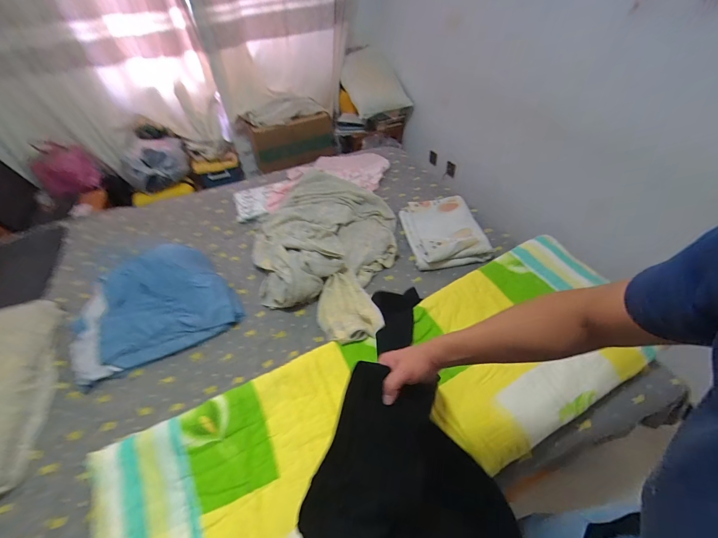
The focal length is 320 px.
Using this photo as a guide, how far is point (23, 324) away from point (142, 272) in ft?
1.484

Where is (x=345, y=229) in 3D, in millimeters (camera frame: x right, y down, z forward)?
(-63, -190, 1506)

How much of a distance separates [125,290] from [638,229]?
7.930 ft

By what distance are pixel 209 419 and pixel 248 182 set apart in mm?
1621

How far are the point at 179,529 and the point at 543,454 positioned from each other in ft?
2.924

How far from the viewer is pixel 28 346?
1144 millimetres

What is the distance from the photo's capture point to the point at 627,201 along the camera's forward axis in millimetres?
1576

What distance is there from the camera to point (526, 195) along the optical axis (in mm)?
1607

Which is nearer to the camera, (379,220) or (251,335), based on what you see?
(251,335)

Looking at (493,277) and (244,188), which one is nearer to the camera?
(493,277)

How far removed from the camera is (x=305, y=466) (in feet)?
2.375

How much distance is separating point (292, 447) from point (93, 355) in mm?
835

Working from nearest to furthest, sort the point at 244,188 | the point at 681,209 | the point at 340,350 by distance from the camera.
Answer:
the point at 340,350, the point at 681,209, the point at 244,188

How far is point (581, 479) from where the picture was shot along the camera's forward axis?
1.092 metres

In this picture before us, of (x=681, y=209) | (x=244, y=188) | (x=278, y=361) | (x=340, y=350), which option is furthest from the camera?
(x=244, y=188)

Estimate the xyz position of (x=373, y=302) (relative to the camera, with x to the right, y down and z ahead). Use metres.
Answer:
(0.049, 0.110, 1.035)

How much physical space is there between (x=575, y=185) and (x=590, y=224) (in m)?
0.256

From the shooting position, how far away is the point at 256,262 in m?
1.424

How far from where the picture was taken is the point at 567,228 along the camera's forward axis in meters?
1.671

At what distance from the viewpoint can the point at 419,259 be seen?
136.2 centimetres

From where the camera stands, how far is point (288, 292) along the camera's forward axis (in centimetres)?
116.7

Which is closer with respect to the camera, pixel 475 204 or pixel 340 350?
pixel 340 350

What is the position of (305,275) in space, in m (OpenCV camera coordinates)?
(-0.205, 0.023, 1.200)
